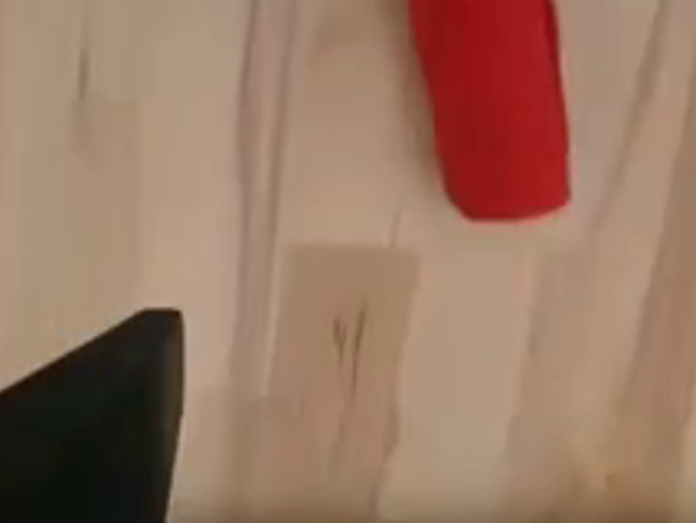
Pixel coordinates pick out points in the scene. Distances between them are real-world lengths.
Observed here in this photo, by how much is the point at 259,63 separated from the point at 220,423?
0.373 feet

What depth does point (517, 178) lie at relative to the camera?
12.45 inches

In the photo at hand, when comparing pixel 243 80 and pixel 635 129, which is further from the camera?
pixel 635 129

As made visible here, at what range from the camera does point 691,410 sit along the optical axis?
1.265ft

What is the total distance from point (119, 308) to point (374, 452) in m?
0.10

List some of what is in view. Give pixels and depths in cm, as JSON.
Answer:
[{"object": "red cylinder", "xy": [485, 40], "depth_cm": 29.6}]

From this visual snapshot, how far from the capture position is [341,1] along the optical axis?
0.30 m

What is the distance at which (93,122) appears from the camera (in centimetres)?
29.7

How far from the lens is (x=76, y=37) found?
28.8 centimetres

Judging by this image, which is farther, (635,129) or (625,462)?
(625,462)

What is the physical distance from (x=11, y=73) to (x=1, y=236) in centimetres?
4.7

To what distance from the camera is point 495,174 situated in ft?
1.04

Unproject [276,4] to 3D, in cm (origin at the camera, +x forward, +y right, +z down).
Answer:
(30.0, -2.1, -7.4)

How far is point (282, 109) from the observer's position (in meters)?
0.31

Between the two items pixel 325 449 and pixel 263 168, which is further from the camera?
pixel 325 449

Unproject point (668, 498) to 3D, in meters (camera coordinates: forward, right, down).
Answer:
(0.396, 0.118, 0.086)

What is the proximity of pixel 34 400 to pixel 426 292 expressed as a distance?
0.26m

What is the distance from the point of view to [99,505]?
8.4cm
